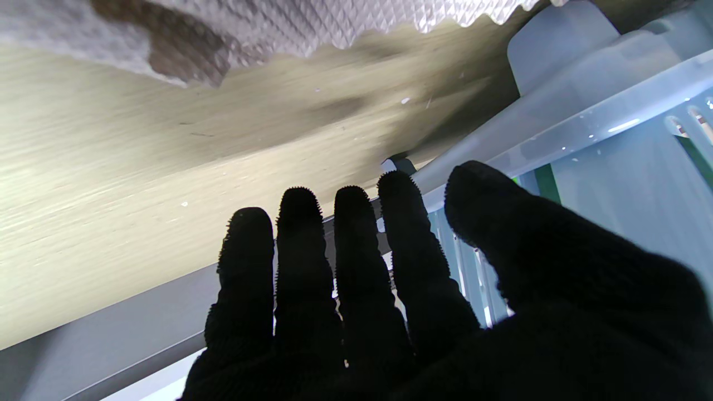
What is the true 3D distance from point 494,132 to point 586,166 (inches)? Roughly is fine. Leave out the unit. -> 2
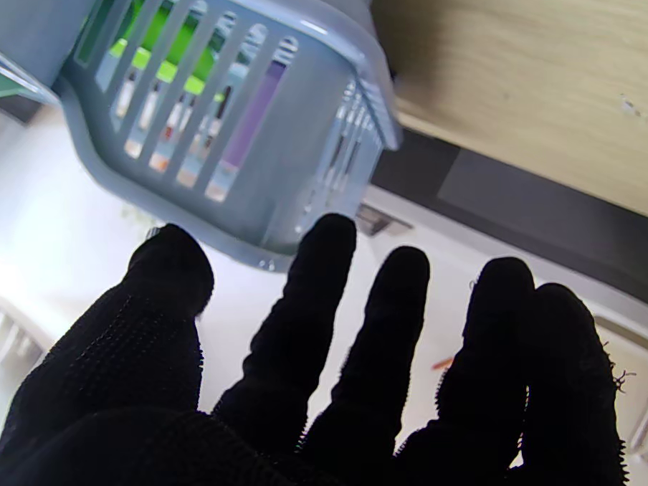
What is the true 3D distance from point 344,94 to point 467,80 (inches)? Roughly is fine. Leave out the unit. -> 6
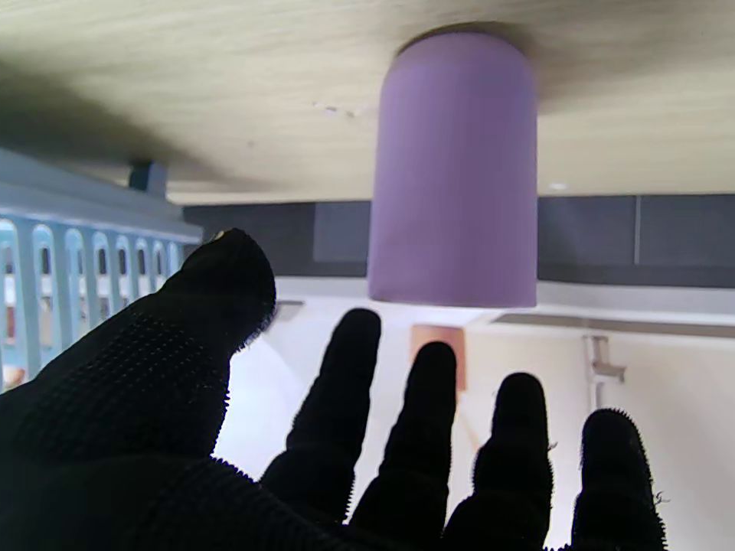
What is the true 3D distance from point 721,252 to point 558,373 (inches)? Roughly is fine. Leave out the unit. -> 8
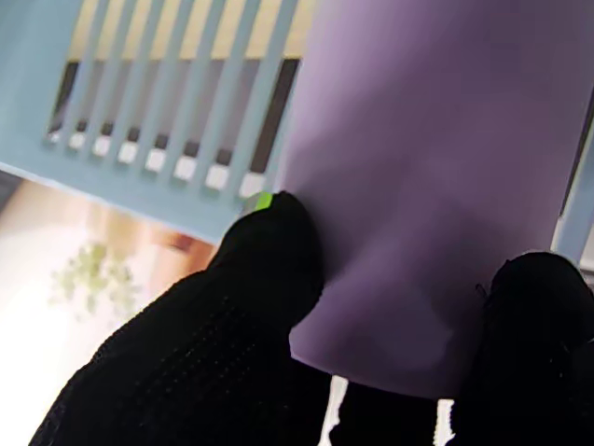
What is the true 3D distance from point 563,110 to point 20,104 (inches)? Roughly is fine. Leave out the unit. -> 12
